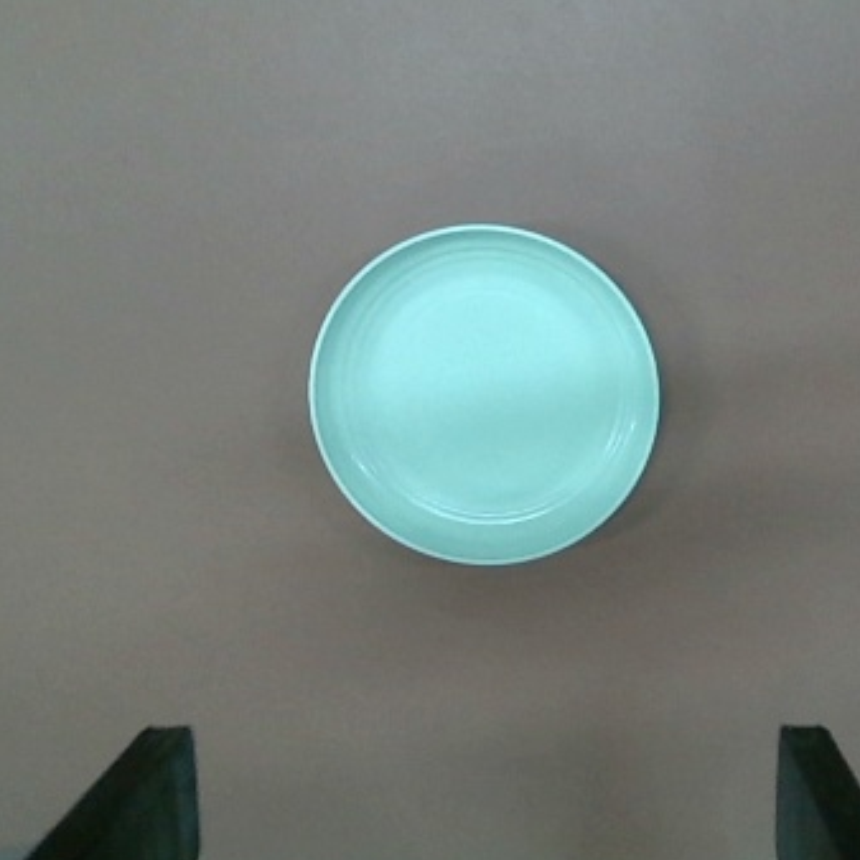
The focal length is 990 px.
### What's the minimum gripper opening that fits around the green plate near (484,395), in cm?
19.9 cm.

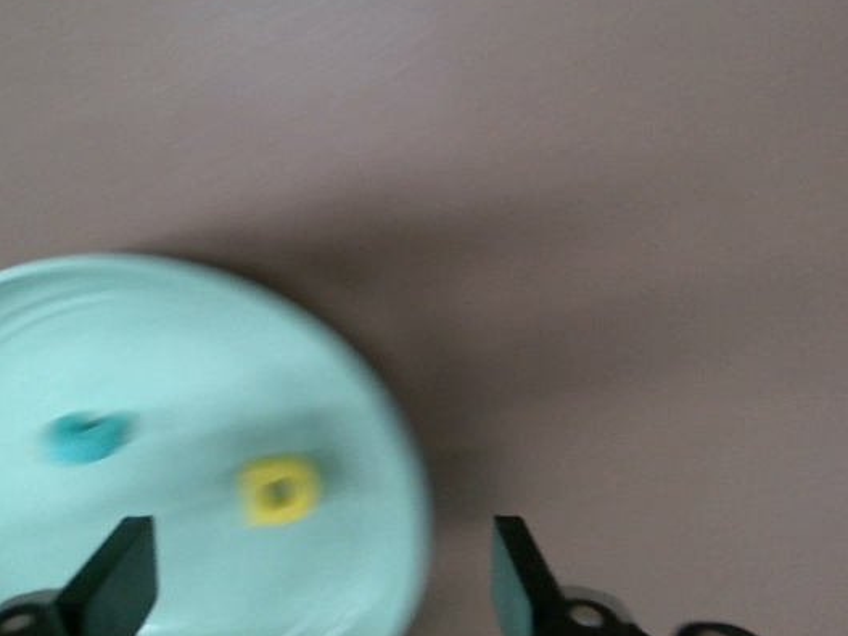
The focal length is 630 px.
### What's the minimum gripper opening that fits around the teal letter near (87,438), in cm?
1.7 cm.

